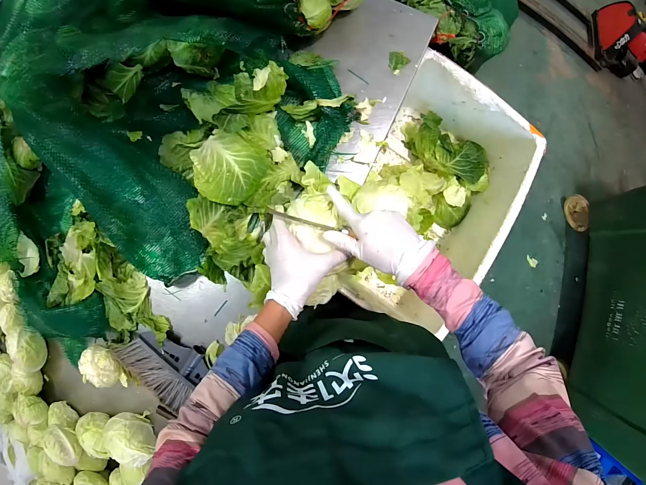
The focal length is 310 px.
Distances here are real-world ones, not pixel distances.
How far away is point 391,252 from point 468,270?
0.436 meters

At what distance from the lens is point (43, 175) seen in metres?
0.585

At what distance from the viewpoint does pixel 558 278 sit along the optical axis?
1.340 metres

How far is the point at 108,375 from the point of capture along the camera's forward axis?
1.687 ft

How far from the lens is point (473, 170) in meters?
0.958

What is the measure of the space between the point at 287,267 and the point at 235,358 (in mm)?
135

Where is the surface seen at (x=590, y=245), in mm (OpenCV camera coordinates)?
(1284, 24, 1060)

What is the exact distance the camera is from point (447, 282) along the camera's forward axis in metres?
0.351

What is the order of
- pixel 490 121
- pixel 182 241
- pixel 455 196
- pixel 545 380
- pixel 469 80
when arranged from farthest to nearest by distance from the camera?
1. pixel 455 196
2. pixel 490 121
3. pixel 469 80
4. pixel 182 241
5. pixel 545 380

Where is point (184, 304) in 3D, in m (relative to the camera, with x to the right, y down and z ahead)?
(-0.279, 0.127, 0.575)

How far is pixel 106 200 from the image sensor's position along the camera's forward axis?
45.5 centimetres

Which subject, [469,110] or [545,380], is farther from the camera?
[469,110]

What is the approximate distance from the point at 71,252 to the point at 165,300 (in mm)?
271

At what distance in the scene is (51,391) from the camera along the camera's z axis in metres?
0.572

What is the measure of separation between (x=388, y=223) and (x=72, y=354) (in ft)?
2.705

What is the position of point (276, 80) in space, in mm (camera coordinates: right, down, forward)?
(-79, -284, 485)

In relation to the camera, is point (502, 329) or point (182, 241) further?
point (182, 241)

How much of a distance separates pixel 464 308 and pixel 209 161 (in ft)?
1.568

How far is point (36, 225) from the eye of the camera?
22.54 inches

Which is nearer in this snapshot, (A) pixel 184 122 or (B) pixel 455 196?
(A) pixel 184 122

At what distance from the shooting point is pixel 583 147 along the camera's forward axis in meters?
1.338

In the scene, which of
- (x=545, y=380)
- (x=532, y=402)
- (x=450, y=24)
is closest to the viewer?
(x=532, y=402)

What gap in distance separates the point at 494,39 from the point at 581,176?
53.23 inches
